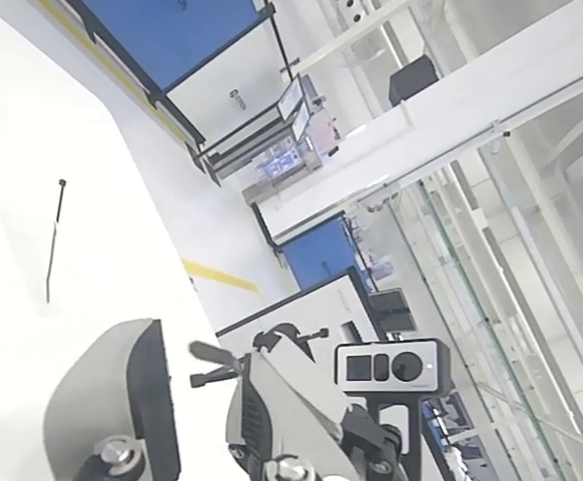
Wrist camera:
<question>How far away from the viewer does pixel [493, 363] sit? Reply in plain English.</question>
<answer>It's roughly 4.37 m from the lens.</answer>
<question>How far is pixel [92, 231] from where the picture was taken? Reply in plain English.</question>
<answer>It's about 0.44 m away.</answer>
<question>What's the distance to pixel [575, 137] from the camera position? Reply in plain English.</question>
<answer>Roughly 3.87 m from the viewpoint.</answer>
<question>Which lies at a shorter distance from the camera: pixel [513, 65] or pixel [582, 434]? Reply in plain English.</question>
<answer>It's pixel [513, 65].</answer>
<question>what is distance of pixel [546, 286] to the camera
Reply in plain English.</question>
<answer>Somewhere near 4.19 m.</answer>
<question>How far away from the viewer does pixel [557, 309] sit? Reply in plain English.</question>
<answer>4.17 m, roughly.</answer>
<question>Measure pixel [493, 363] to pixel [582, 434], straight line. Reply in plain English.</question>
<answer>Close to 0.93 m.</answer>
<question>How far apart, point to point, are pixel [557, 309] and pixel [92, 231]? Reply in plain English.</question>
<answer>My estimate is 4.45 m.</answer>
